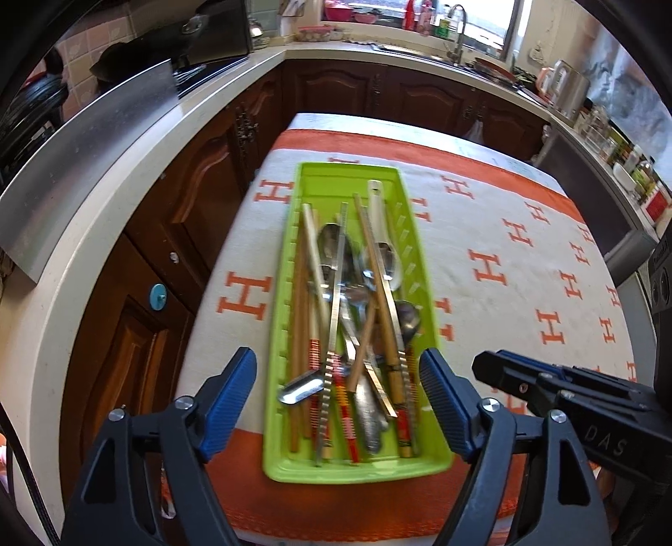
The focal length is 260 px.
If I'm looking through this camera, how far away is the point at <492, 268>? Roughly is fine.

0.27m

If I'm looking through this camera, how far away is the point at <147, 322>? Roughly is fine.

0.28m

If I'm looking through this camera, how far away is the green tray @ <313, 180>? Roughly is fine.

0.29m

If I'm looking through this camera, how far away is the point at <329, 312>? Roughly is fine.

0.21m

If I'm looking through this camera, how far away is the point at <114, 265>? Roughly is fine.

0.20m

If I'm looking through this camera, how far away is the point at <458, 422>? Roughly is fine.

0.07m

